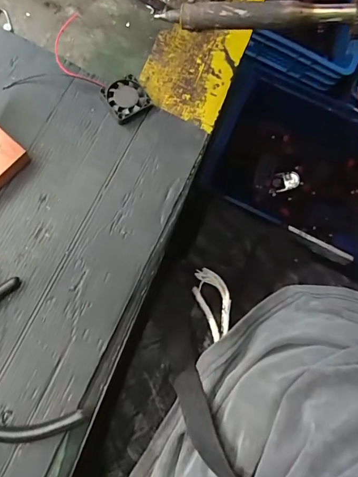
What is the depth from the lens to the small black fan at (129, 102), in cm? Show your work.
Edge pixels: (116, 80), (136, 115)
Real size parallel to the image plane ≈ 4.1 cm
Size in the image = √((136 − 116)² + (115 − 80)²) = 40 px
Focal length ≈ 380 px
Distance = focal length × real size / size in the image = 380 × 4.1 / 40 = 38.9 cm
